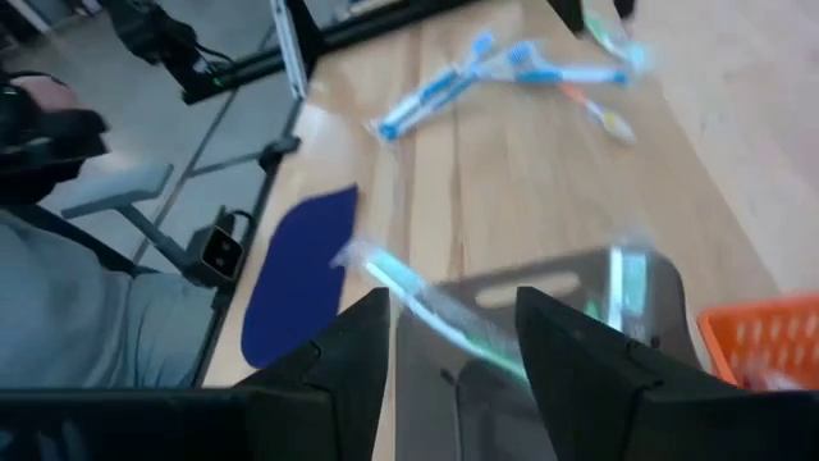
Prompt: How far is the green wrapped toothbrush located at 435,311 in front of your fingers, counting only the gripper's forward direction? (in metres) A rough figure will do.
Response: ~0.09 metres

